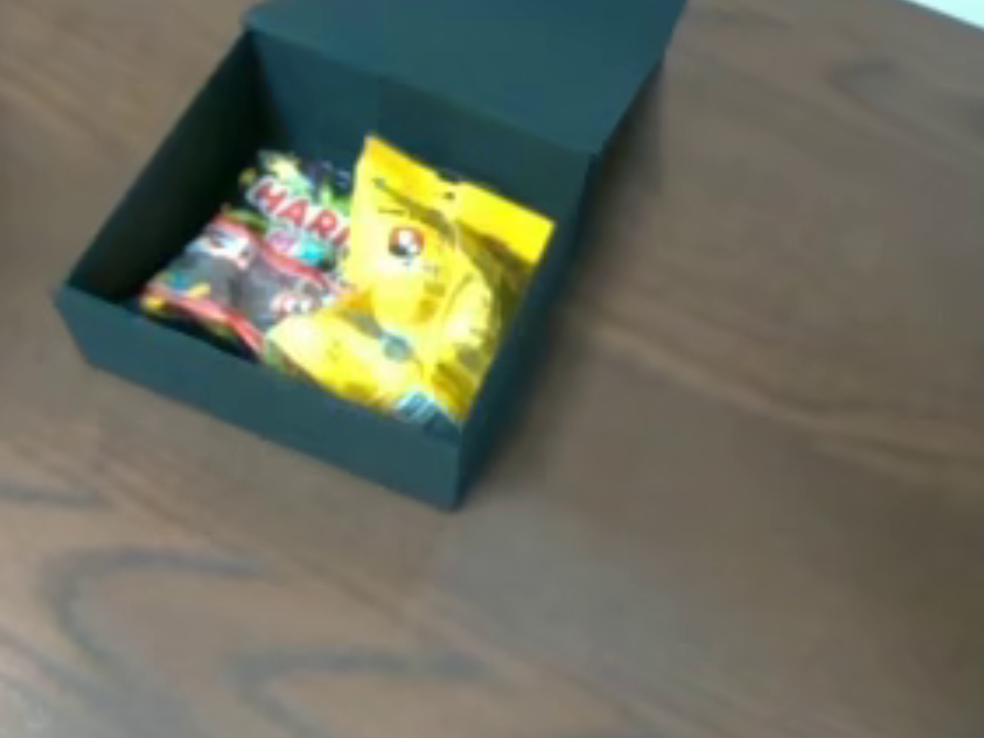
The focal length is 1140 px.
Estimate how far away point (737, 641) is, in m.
0.55
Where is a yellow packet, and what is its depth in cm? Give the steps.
Location: (442, 253)
Endpoints: (344, 258), (498, 335)
Apparent size = √((498 − 344)² + (335 − 258)²) = 172 px
True size ≈ 8.6 cm
Distance = focal length × true size ÷ apparent size = 1140 × 8.6 ÷ 172 = 57.0 cm
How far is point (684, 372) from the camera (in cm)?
61.3
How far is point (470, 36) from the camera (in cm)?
63.7
